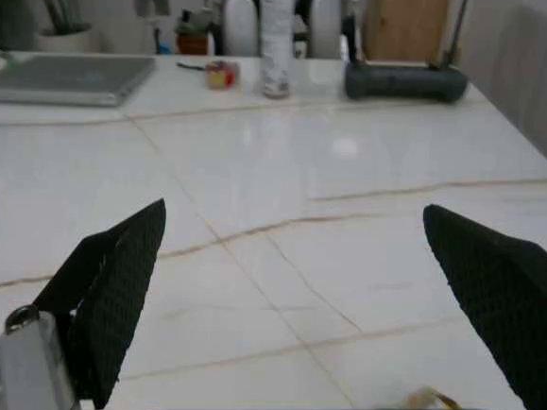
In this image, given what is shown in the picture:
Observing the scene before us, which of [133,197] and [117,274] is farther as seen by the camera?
[133,197]

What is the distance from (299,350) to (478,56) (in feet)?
5.863

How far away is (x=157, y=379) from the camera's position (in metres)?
0.228

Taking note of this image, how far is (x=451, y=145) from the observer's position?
46.0cm

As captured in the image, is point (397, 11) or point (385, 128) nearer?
point (385, 128)

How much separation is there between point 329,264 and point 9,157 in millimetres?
475

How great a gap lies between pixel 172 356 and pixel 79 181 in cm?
26.2

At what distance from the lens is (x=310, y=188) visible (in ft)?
1.272

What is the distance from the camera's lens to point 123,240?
0.087 metres

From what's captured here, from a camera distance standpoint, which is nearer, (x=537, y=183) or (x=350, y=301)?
(x=350, y=301)

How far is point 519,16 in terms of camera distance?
4.211ft

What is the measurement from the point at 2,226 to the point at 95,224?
109 millimetres

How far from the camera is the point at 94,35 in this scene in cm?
215.7

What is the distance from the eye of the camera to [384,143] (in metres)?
0.466

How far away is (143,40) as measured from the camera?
235.5 cm

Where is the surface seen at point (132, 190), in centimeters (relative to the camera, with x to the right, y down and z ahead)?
(-18.1, -1.4, 38.3)

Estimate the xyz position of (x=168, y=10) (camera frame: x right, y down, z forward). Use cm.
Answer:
(-63.3, -87.7, 180.7)
